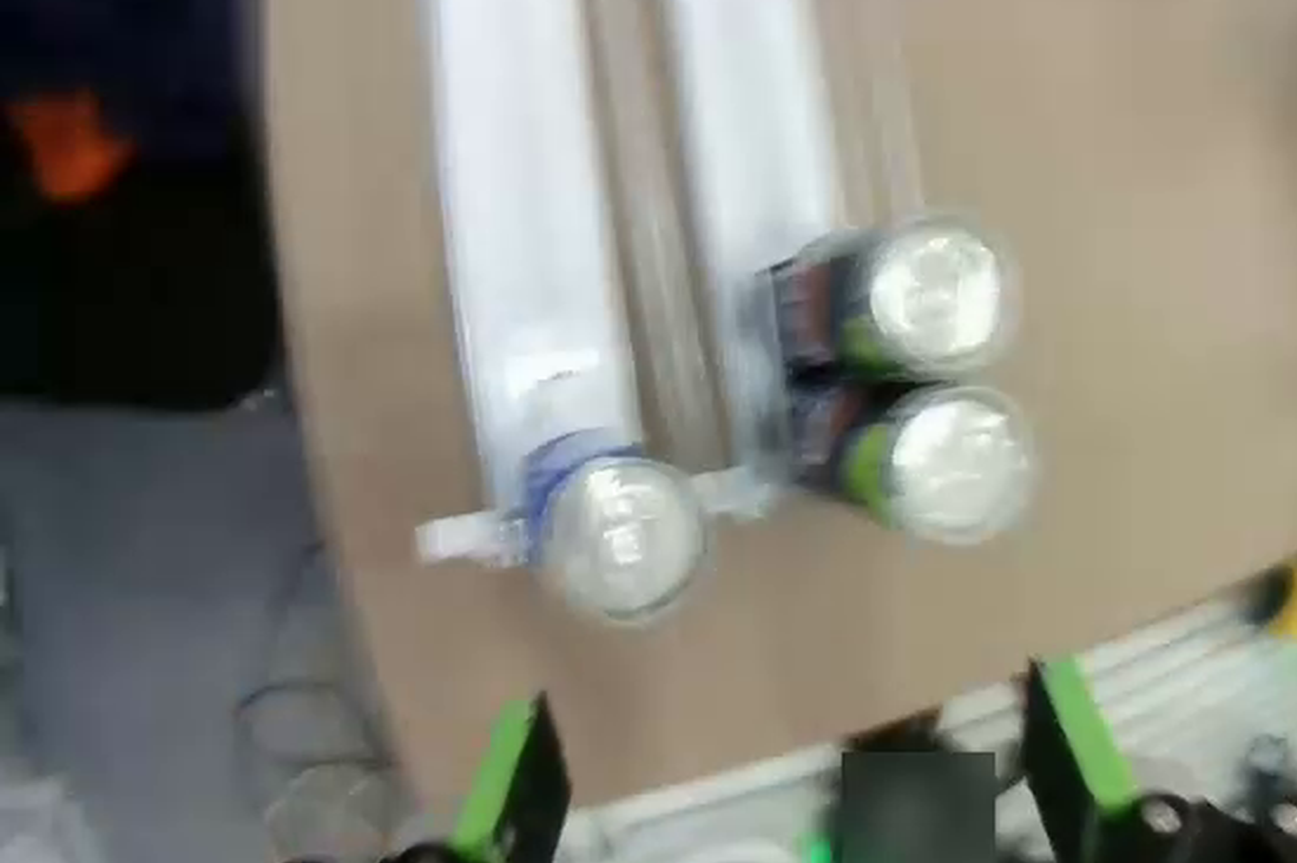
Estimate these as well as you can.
The span of the dark can at x=939, y=458 from edge to edge is 2 inches.
The dark can at x=939, y=458 appears at a camera distance of 11 inches.
